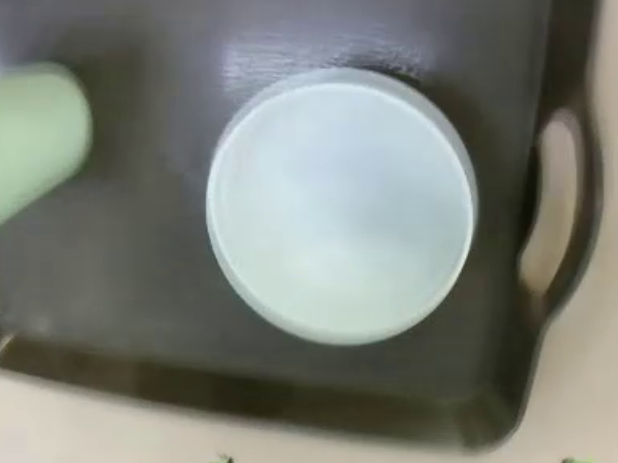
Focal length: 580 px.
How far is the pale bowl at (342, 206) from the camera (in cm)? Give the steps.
True size ≈ 11.5 cm
Opposite edges: (206, 206), (478, 206)
Size in pixels = 478 - 206 = 272 px
Depth = focal length * true size / size in pixels = 580 * 11.5 / 272 = 24.5 cm
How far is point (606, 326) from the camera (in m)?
0.31
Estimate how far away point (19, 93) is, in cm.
22.4
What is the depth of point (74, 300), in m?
0.34
